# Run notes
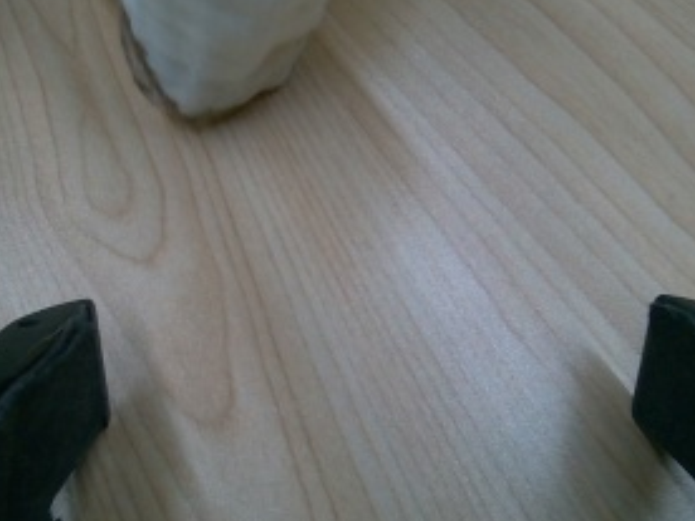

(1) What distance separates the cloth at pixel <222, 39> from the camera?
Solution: ~10.5 cm
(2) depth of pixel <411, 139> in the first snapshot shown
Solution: ~12.5 cm
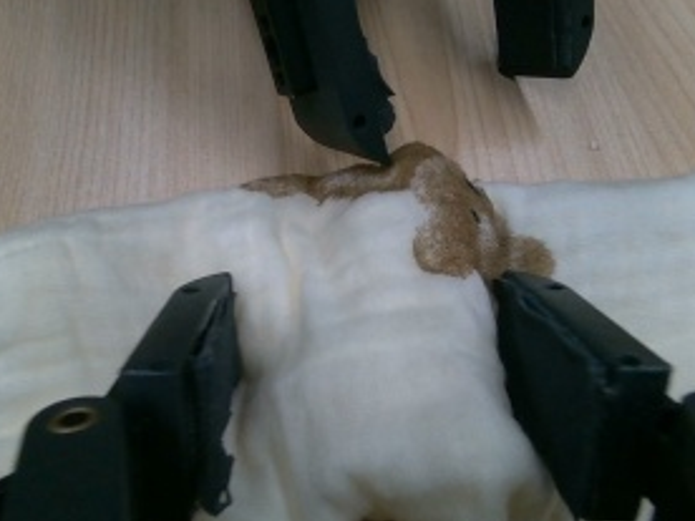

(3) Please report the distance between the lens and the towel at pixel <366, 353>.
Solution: ~7.6 cm
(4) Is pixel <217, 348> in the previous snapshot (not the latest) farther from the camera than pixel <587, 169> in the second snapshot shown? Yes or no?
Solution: no
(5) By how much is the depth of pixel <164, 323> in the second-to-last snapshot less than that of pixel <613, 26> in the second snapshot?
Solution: 5.5 cm
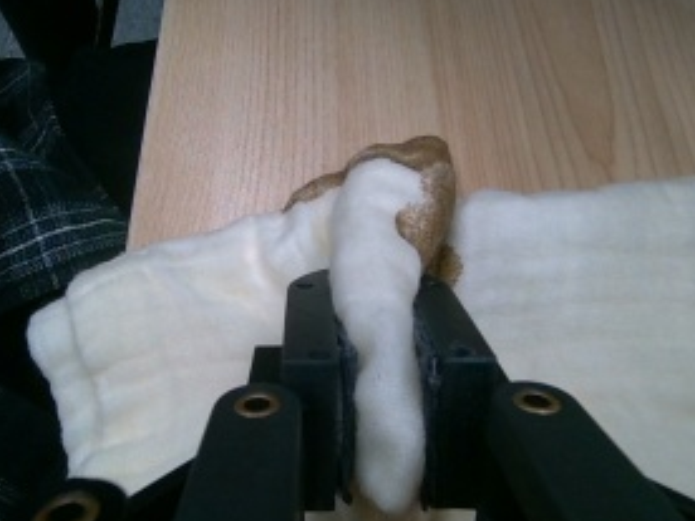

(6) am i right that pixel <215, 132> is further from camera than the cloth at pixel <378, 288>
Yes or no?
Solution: yes
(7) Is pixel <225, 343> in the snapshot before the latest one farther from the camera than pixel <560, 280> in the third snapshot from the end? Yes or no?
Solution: no
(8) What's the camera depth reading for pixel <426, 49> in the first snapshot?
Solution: ~14.0 cm
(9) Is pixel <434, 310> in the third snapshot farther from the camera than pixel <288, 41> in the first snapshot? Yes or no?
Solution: no
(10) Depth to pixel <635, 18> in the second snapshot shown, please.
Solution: ~15.8 cm
